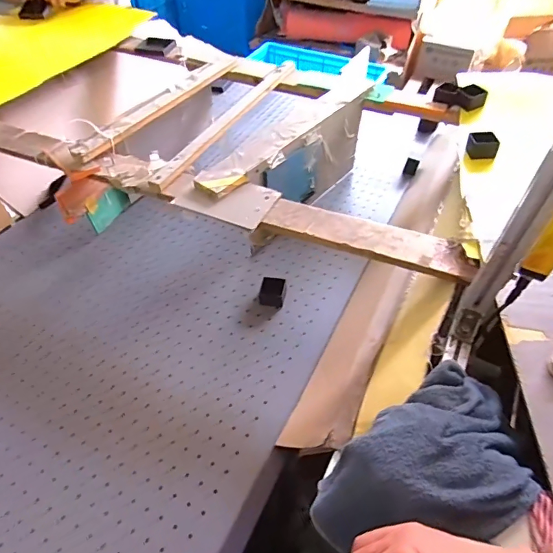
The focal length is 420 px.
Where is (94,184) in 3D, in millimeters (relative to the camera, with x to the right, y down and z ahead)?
(-376, -190, 872)

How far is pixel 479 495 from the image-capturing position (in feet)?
1.33

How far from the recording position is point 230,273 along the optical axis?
2.998 ft

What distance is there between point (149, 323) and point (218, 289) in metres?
0.15

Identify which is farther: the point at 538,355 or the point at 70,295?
the point at 70,295

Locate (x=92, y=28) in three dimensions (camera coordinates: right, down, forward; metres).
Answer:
(-0.604, -0.817, 1.386)

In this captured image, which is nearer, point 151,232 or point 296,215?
point 296,215

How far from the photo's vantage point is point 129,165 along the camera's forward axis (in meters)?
0.84

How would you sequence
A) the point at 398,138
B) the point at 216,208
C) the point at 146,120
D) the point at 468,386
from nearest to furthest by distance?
1. the point at 468,386
2. the point at 216,208
3. the point at 146,120
4. the point at 398,138

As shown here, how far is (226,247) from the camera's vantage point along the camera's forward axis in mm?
964

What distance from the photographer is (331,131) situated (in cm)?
97.2

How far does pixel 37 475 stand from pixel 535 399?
0.69 metres

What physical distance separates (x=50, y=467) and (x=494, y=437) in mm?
619

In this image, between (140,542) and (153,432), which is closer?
(140,542)

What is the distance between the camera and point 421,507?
0.40 m

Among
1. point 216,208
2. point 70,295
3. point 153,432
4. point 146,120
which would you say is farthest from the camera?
point 146,120

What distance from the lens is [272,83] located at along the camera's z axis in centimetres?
105.8

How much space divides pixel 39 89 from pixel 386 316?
1.11m

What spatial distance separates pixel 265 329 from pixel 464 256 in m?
0.38

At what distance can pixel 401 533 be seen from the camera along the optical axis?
1.078 feet

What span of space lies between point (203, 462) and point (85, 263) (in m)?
0.53

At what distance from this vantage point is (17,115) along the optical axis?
3.709 feet

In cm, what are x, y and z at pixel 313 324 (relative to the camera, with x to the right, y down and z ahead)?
(7.1, 9.2, 81.8)
